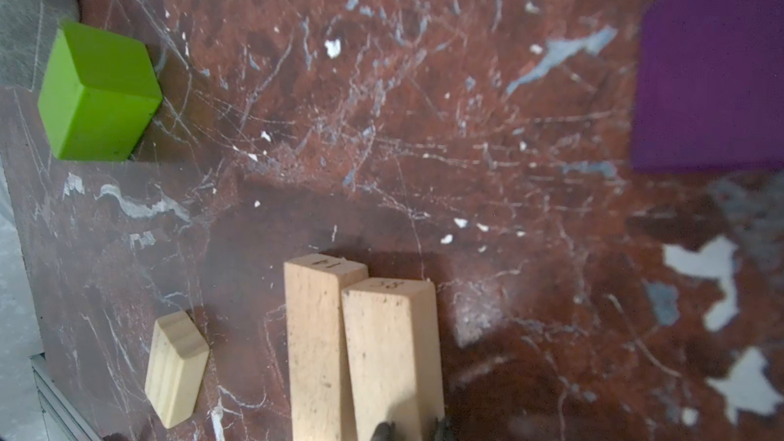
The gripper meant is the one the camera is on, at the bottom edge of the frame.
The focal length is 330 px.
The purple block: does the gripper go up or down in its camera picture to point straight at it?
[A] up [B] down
[A] up
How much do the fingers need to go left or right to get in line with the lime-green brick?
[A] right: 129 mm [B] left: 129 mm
[B] left: 129 mm
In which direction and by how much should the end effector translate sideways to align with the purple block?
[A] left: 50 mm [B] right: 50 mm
[B] right: 50 mm
